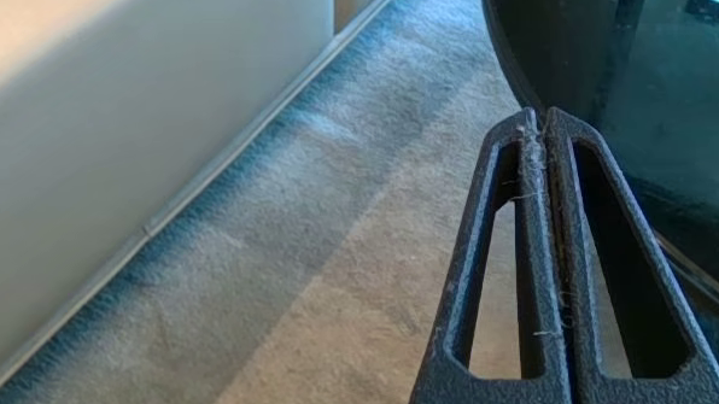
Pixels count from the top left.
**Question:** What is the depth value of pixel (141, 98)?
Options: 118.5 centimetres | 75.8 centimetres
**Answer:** 75.8 centimetres

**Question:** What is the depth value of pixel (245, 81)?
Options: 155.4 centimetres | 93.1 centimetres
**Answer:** 93.1 centimetres

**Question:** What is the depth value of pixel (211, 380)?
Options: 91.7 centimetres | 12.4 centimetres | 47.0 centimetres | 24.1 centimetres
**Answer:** 91.7 centimetres

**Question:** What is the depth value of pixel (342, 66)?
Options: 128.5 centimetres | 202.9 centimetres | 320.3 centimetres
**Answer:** 128.5 centimetres

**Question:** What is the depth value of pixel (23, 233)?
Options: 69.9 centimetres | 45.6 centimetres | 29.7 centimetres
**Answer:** 69.9 centimetres

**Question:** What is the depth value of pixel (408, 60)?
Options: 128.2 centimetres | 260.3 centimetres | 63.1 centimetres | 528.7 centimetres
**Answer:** 128.2 centimetres

